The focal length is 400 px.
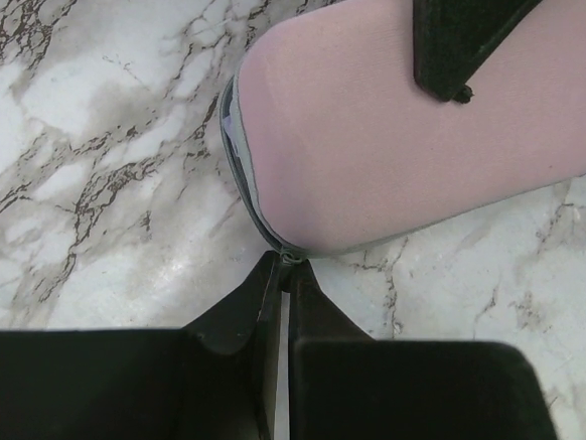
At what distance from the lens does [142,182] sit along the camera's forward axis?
157mm

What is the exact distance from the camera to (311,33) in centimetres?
10.4

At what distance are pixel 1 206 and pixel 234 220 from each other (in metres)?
0.087

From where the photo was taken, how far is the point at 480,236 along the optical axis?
0.173 metres

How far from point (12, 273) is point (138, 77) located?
90 mm

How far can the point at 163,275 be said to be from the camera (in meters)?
0.156

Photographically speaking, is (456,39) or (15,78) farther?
(15,78)

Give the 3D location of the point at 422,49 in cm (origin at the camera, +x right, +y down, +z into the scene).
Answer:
(3.4, -4.5, 10.2)

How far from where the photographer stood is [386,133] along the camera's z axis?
110mm

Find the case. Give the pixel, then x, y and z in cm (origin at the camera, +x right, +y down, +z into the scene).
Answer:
(400, 143), at (3.0, -2.2, 11.1)

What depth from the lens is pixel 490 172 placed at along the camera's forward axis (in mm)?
117

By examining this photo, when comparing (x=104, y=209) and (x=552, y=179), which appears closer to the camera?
(x=552, y=179)

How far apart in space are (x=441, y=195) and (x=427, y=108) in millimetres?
26

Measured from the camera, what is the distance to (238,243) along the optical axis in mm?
160

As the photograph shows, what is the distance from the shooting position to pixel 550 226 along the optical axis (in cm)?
17.7

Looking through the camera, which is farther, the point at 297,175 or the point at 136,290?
the point at 136,290

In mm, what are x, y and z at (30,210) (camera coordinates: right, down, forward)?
(-100, -3, 151)

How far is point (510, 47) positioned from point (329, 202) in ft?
0.219
